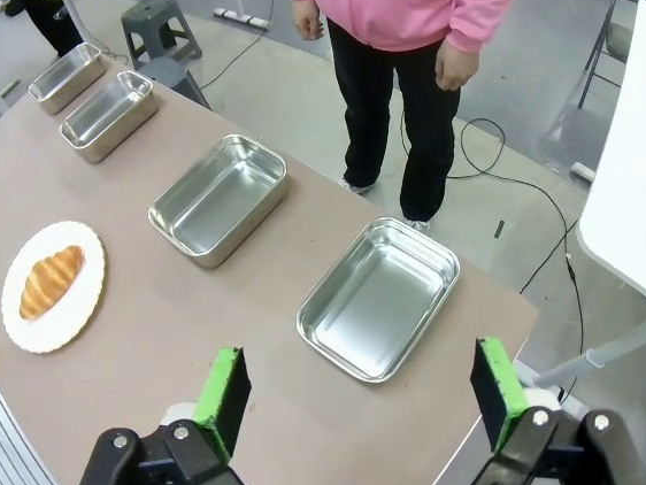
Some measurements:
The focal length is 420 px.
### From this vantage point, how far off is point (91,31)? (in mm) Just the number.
2664

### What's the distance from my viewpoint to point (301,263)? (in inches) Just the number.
21.5

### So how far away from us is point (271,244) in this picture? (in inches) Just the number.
22.2

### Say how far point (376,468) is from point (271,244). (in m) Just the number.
0.319

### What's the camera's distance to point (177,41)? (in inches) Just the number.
91.5

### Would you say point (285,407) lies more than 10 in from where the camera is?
Yes

